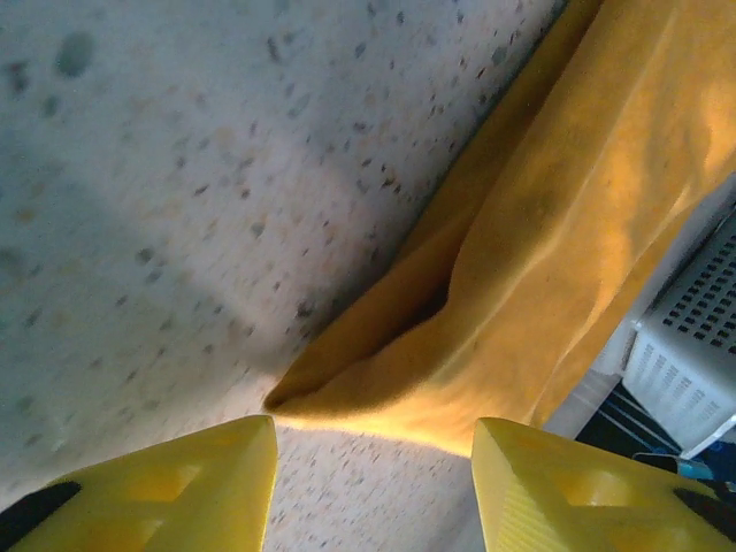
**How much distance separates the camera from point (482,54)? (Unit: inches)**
approximately 3.8 inches

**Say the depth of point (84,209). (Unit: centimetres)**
approximately 6.1 centimetres

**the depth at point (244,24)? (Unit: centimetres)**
approximately 6.2 centimetres

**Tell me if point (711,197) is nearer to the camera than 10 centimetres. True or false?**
false

